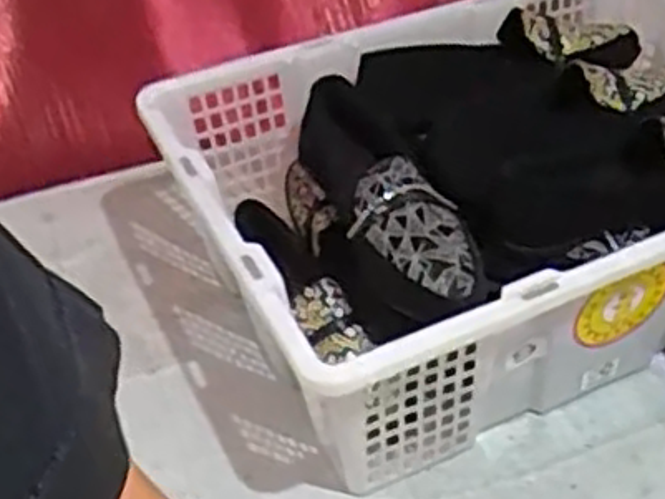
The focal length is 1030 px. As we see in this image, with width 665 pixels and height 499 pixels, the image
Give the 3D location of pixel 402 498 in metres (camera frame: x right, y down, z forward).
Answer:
(0.049, 0.175, 0.714)

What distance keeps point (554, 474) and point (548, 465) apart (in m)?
0.01

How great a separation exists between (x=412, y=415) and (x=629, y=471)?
0.559 feet

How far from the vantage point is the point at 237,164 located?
925 mm

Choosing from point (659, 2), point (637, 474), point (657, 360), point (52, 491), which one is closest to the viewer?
point (52, 491)

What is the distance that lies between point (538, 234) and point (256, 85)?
26.6cm

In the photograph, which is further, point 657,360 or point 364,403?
point 657,360

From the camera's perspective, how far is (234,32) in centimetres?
107.1

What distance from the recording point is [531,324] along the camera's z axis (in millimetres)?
656

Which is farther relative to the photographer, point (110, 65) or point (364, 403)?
point (110, 65)

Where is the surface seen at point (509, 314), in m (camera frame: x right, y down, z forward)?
(0.110, 0.040, 0.628)

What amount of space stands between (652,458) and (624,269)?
166 millimetres

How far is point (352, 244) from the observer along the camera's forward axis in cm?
76.8

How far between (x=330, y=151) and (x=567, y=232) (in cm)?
21.5

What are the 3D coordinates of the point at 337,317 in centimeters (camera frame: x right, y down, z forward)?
(0.5, 5.0, 75.8)

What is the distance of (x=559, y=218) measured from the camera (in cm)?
75.5

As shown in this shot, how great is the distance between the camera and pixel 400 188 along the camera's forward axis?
28.33 inches

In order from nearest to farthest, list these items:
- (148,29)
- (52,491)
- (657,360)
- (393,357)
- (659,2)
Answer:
(52,491)
(393,357)
(657,360)
(659,2)
(148,29)

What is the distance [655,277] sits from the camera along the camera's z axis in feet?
2.24

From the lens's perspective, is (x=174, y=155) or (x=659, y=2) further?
(x=659, y=2)

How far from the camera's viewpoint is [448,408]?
68.7cm

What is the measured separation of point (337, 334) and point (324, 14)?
1.468 ft

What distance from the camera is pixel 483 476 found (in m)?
0.72
